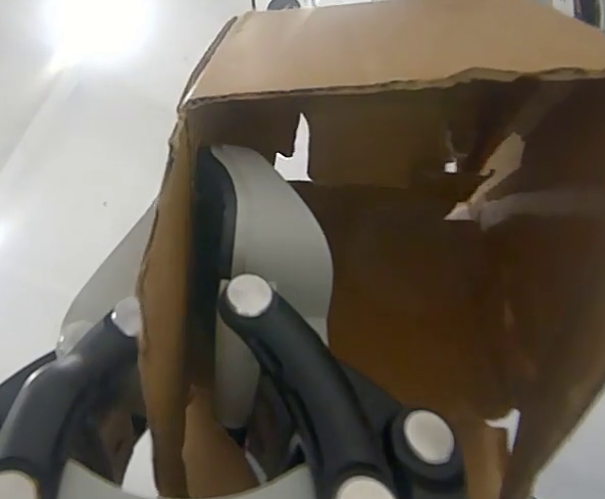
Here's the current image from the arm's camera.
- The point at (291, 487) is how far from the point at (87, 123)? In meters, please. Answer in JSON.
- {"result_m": 4.15}
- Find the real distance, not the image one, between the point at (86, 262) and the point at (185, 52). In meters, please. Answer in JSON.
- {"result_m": 1.99}
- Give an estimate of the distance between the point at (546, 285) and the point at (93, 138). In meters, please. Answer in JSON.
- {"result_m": 4.08}
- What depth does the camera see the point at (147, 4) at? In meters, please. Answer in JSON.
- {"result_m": 3.82}
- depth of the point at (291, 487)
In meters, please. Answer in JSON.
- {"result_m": 0.07}
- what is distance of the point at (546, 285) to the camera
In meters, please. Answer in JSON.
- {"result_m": 0.15}
